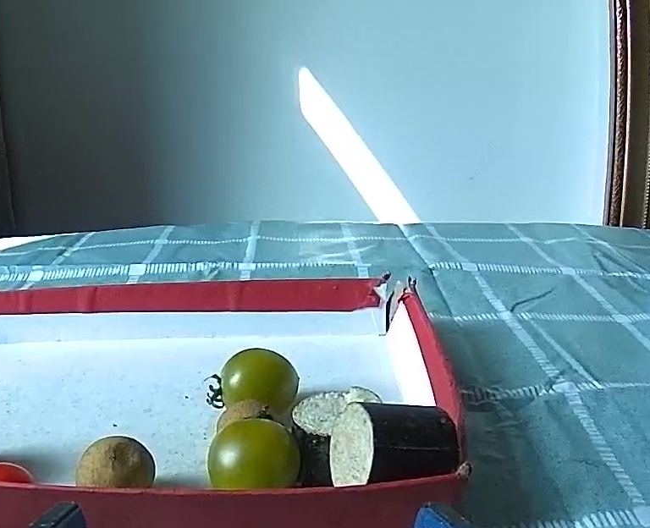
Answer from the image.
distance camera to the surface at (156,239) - 0.606 metres
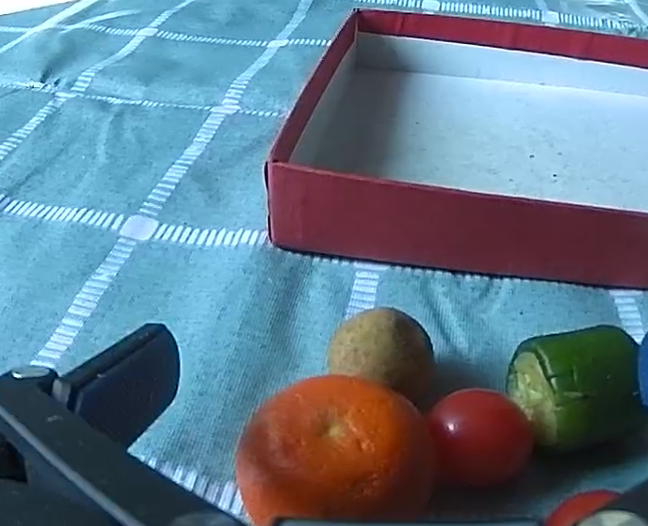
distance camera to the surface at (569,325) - 0.216 metres
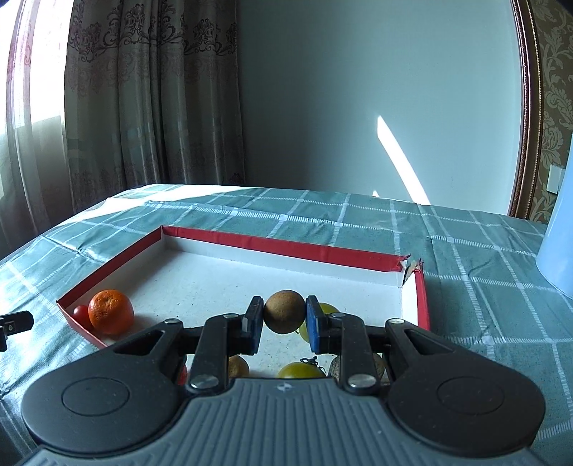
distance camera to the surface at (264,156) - 1.253 metres
